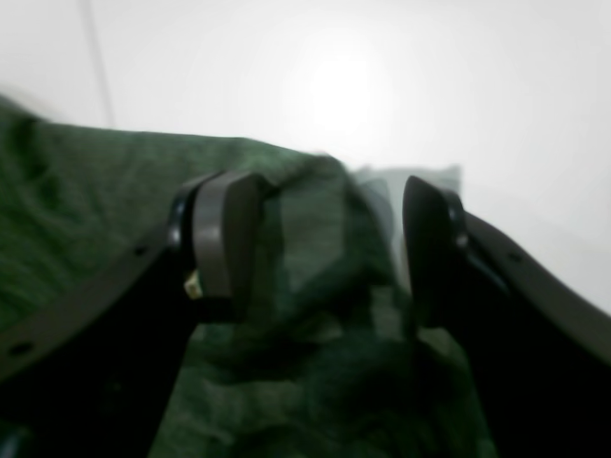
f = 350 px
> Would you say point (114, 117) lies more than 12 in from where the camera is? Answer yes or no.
no
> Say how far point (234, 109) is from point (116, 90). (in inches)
About 1.8 in, straight-line.
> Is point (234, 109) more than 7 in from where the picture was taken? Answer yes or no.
no
